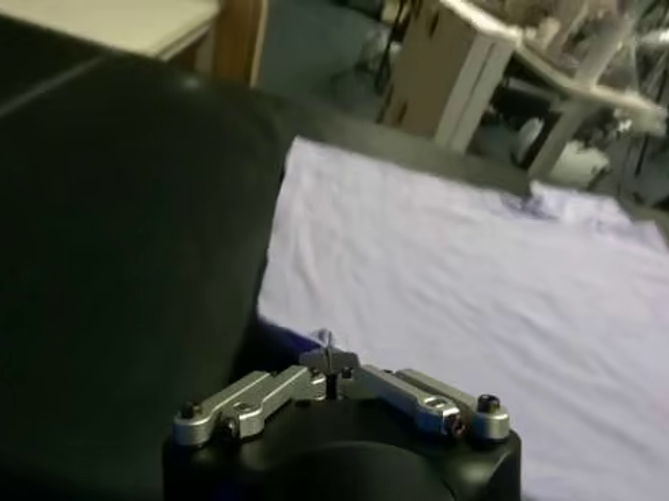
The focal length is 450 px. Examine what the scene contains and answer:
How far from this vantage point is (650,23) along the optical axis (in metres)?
2.483

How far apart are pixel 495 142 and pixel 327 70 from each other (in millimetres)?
1377

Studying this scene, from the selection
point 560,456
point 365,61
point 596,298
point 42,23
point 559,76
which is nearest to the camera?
point 560,456

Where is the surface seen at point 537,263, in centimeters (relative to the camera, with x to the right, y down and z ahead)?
(22.1, 1.4, 50.1)

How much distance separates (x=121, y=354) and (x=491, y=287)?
331mm

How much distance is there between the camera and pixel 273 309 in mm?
333

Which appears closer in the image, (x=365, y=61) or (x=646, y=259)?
(x=646, y=259)

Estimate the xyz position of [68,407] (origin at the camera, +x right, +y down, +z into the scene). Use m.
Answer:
(-0.147, 0.087, 0.236)

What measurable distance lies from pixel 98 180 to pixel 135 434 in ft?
0.827

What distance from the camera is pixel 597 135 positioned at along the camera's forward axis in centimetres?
218.6

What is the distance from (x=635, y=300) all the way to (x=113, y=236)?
534 millimetres

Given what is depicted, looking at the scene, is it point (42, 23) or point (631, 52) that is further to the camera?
point (631, 52)

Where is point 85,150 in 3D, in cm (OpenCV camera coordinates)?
(-24.5, -9.8, 42.4)

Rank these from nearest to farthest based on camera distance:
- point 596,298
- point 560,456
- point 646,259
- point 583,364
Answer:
point 560,456 → point 583,364 → point 596,298 → point 646,259

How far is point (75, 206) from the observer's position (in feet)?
1.184

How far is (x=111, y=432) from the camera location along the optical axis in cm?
23.4

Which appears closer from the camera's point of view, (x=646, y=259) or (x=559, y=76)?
(x=646, y=259)

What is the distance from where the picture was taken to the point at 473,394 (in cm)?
32.9

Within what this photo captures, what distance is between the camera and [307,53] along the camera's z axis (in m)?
3.680

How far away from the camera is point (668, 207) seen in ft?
7.017

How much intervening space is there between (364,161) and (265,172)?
0.145 metres

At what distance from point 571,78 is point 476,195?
3.589 ft

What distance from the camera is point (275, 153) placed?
53.0 centimetres
